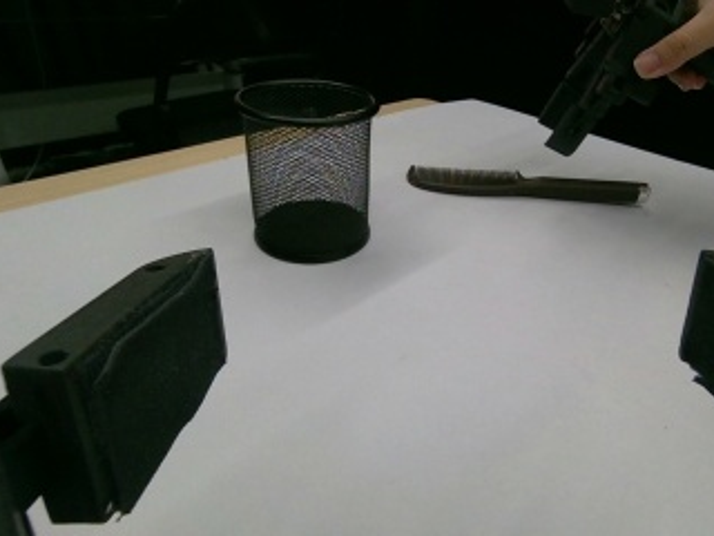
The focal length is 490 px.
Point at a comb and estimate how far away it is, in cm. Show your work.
Pixel: (527, 186)
Endpoints: (406, 178), (647, 193)
Apparent span = √((647 - 406)² + (193 - 178)²) = 241 px
Actual span ≈ 21.6 cm
Depth = focal length × actual span / apparent span = 490 × 21.6 / 241 = 43.9 cm
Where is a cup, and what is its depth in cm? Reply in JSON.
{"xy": [309, 168], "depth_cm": 29.0}
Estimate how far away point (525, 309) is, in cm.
30.5
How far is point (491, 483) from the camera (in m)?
0.204
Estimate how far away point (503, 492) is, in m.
0.201
